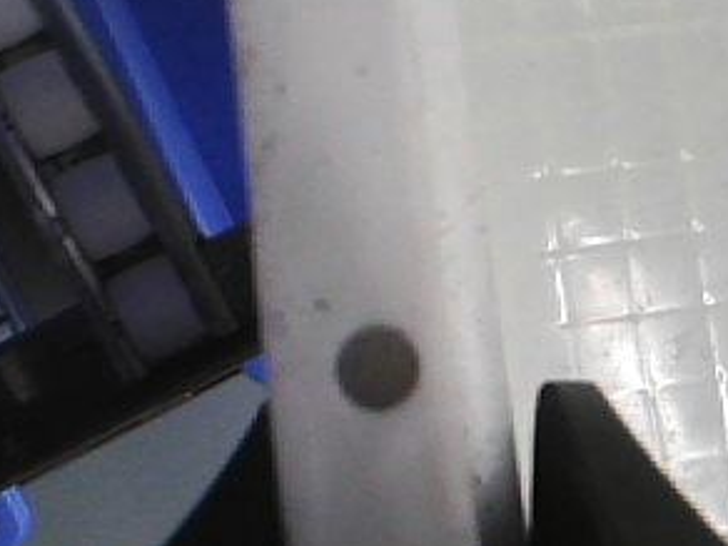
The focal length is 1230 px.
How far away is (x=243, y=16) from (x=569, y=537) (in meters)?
0.05

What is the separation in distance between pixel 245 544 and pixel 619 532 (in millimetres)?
26

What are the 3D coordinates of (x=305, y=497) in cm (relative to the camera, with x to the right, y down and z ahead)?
(-0.4, 1.6, 8.9)

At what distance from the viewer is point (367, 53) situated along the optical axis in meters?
0.09

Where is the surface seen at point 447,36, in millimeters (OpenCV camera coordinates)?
(7, -19, 96)

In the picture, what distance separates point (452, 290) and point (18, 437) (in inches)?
12.44

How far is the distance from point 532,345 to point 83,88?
0.502 ft

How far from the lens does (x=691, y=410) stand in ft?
1.01

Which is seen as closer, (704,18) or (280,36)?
(280,36)

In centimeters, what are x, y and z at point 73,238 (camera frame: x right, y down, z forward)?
(-8.6, -1.1, 37.2)

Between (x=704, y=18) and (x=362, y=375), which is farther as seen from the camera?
(x=704, y=18)

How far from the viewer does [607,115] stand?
308 millimetres

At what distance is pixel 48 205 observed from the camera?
1.221ft

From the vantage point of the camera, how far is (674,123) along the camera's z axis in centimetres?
30.4

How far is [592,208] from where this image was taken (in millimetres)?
310

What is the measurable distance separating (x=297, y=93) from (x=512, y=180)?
9.12 inches

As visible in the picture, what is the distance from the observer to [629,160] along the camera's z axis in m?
0.31

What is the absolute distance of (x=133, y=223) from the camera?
36.6 centimetres

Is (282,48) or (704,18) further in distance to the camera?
(704,18)

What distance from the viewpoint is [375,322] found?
0.288ft

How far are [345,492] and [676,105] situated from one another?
9.31 inches
